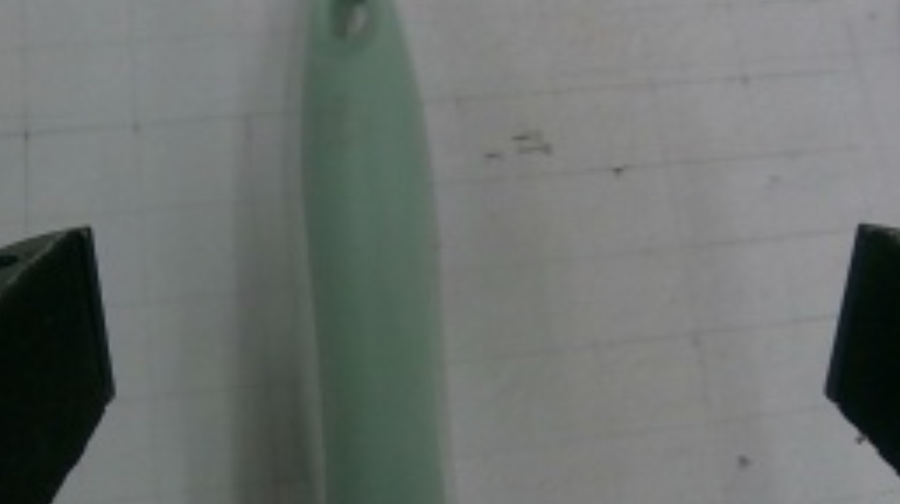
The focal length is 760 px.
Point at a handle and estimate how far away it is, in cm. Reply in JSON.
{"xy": [376, 278], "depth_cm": 14.2}
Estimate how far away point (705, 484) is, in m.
0.163
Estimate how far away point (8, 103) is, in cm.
16.8
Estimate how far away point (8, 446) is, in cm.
6.1
